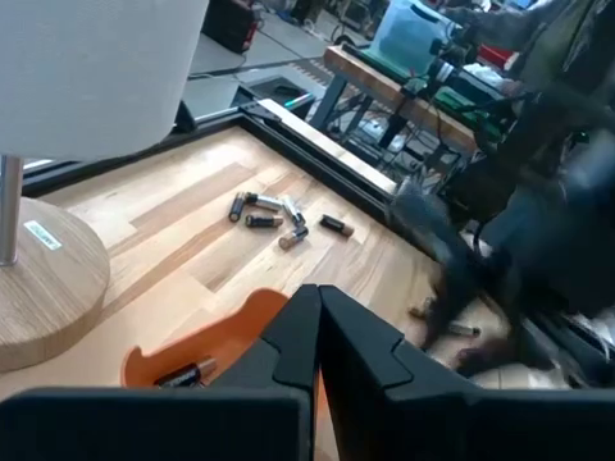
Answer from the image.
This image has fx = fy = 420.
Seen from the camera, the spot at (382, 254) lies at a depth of 59.1 cm.
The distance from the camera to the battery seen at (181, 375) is 29.6 cm.
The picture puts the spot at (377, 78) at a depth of 160.8 cm.
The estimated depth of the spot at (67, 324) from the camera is 26.5 cm.
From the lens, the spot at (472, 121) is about 164.2 cm away.
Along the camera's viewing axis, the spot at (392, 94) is 160.8 cm out.
